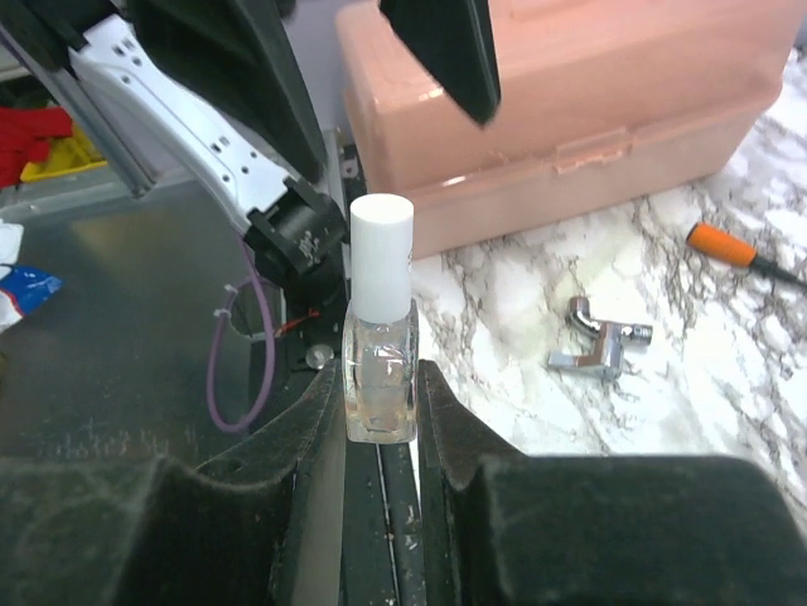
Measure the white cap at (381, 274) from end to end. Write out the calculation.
Physical size ≈ 3.3 cm
Opposite edges: (381, 193), (381, 322)
Size in pixels = 322 - 193 = 129 px
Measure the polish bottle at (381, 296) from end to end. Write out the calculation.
Physical size ≈ 6.7 cm
Opposite edges: (377, 442), (384, 195)
Size in pixels = sqrt((384 - 377)^2 + (442 - 195)^2) = 247 px
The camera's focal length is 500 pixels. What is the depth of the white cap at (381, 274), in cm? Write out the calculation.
Distance from the camera = focal length * physical size / size in pixels = 500 * 3.3 / 129 = 12.8 cm
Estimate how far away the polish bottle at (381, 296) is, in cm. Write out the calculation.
Distance from the camera = focal length * physical size / size in pixels = 500 * 6.7 / 247 = 13.6 cm
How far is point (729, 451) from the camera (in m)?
0.419
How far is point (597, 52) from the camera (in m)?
0.418
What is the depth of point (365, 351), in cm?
13.0
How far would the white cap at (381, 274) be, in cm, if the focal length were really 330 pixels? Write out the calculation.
Distance from the camera = focal length * physical size / size in pixels = 330 * 3.3 / 129 = 8.4 cm
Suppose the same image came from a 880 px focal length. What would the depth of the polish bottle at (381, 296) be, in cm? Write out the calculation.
Distance from the camera = focal length * physical size / size in pixels = 880 * 6.7 / 247 = 23.9 cm
